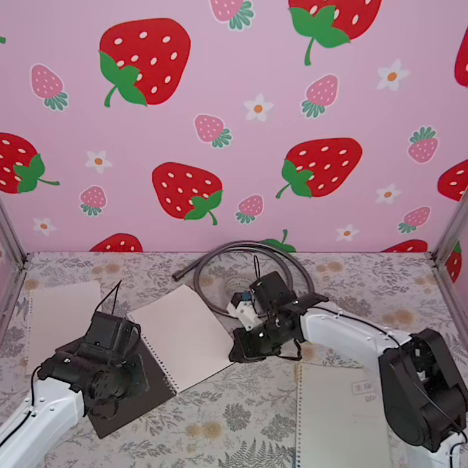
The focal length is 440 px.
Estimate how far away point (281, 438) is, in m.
0.911
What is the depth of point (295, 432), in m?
0.917
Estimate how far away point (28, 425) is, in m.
0.500
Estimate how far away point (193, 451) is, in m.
0.893
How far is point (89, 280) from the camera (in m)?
1.185
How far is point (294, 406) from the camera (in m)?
0.951
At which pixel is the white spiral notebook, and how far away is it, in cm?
(329, 433), 100.8 cm
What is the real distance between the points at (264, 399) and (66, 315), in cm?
53.3
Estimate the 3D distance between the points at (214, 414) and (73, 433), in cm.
29.4
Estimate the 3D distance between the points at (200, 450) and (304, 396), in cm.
25.5
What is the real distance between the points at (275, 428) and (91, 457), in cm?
37.8
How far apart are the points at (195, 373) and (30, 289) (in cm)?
50.4
